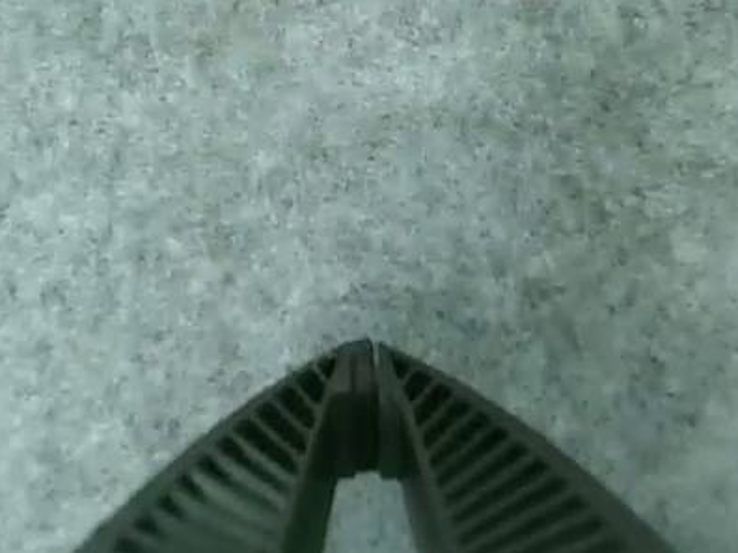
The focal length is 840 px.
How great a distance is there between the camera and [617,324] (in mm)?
156

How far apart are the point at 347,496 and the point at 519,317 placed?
1.76 inches

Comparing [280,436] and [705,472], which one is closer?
[280,436]

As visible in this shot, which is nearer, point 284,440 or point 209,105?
point 284,440

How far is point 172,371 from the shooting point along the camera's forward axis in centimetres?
15.8

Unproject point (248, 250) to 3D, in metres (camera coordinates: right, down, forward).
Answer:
(-0.023, -0.005, 0.163)

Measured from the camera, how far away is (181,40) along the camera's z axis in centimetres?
17.2

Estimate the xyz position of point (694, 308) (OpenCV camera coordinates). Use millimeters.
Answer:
(61, 6, 156)

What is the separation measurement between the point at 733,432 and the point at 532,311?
42mm

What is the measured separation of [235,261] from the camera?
0.532ft

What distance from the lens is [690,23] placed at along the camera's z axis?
6.64 inches

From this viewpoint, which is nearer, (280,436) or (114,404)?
(280,436)

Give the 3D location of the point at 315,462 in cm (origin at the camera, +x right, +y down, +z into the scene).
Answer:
(-0.7, 2.4, 11.0)

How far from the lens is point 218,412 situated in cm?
15.6

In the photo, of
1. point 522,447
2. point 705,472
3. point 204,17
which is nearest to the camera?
point 522,447

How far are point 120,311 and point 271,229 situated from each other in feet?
0.103

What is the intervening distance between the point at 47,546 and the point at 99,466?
0.015 meters

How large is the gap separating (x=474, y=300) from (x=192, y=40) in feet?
0.257

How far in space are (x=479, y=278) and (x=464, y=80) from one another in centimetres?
4.1

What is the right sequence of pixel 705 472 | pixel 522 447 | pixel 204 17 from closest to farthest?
pixel 522 447, pixel 705 472, pixel 204 17

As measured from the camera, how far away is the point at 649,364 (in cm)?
15.5

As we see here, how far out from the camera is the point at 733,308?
15.6 centimetres

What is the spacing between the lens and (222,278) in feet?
0.530
